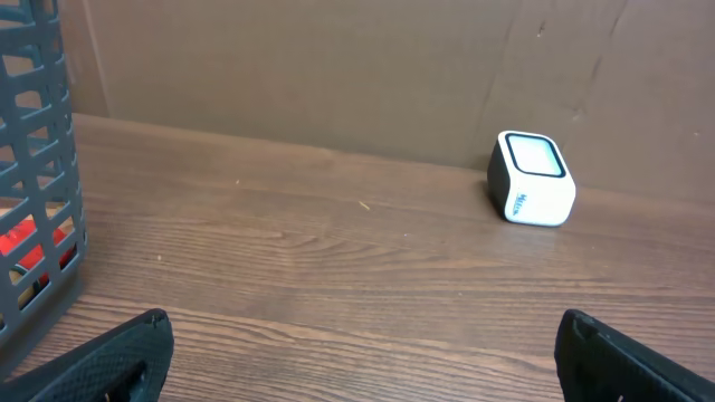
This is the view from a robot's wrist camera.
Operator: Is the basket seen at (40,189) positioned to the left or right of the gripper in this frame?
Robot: Left
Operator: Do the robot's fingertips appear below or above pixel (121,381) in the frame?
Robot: Above
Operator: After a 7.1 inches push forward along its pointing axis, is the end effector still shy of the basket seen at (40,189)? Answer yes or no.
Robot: No
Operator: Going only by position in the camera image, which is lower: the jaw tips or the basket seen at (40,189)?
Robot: The jaw tips
